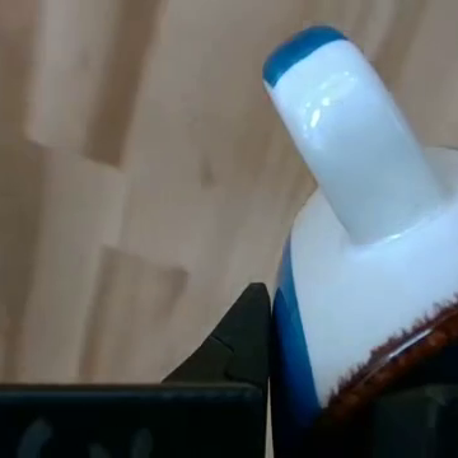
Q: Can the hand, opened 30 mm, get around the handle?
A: yes
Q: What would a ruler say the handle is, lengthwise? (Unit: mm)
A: Somewhere around 35 mm.
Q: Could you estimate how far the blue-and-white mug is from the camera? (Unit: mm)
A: Close to 57 mm.
